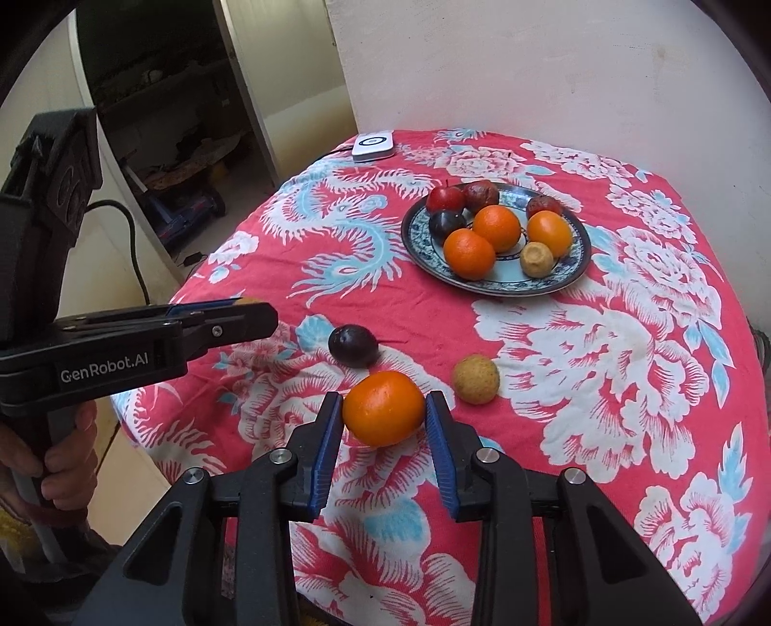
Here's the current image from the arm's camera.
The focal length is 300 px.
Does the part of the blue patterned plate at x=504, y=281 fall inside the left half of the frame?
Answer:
no
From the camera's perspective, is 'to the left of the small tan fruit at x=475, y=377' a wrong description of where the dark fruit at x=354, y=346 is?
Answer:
no
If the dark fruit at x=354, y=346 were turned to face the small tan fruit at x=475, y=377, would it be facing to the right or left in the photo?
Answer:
right
